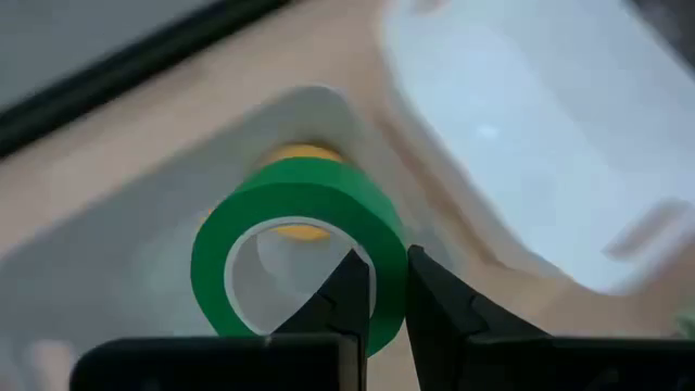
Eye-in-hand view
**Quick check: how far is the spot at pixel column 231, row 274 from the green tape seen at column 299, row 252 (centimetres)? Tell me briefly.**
roughly 12.8 cm

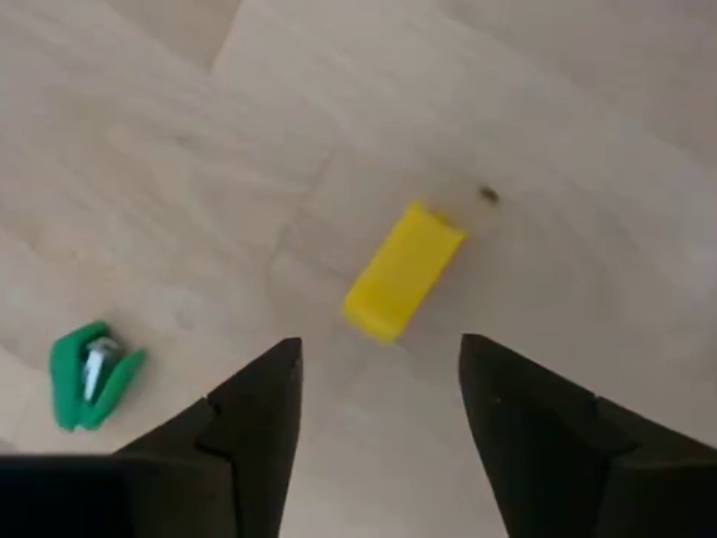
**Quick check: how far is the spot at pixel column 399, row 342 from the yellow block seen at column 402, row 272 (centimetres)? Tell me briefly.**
roughly 3.4 cm

